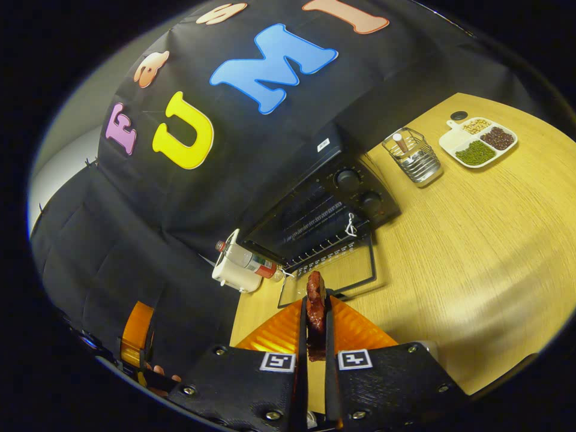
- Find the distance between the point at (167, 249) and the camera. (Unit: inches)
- 35.8 inches or so.
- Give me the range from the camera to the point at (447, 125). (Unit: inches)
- Estimated at 11.3 inches.
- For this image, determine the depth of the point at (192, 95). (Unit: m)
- I'd say 0.504 meters.
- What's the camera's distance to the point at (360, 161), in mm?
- It's about 275 millimeters away.
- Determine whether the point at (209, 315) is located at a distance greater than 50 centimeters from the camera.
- Yes
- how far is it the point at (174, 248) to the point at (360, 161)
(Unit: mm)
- They're about 1017 millimeters apart.
